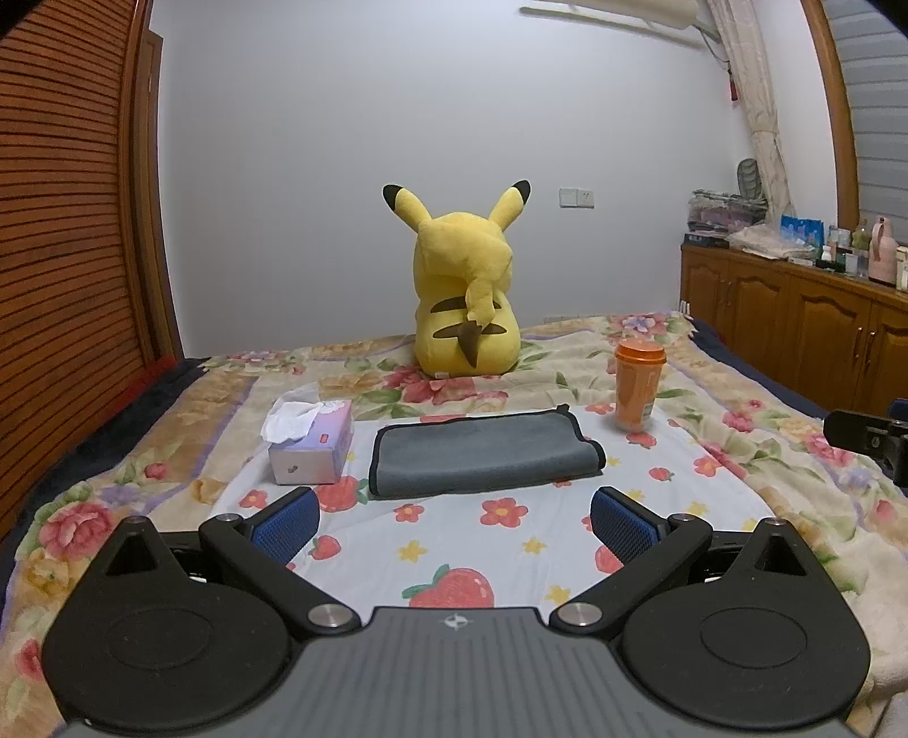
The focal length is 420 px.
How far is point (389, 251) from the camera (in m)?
1.77
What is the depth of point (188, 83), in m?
1.29
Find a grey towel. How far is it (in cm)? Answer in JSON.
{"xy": [483, 455], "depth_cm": 56.4}
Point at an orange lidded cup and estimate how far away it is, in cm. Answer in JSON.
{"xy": [639, 385], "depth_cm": 59.3}
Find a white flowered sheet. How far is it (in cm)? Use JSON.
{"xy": [454, 545], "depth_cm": 42.1}
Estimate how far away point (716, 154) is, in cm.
167.3
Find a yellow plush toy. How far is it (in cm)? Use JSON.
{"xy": [466, 306], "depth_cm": 88.0}
